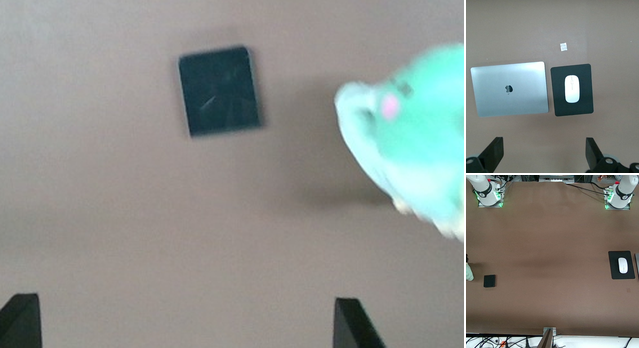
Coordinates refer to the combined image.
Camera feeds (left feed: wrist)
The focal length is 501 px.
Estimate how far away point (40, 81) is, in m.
0.515
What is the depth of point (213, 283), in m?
0.536
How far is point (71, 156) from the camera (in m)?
0.525
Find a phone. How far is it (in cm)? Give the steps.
Location: (222, 91)
Edge pixels: (213, 49), (227, 133)
Size in the image = √((227 − 213)² + (133 − 49)²) = 85 px
True size ≈ 8.6 cm
Distance = focal length × true size ÷ size in the image = 501 × 8.6 ÷ 85 = 50.7 cm
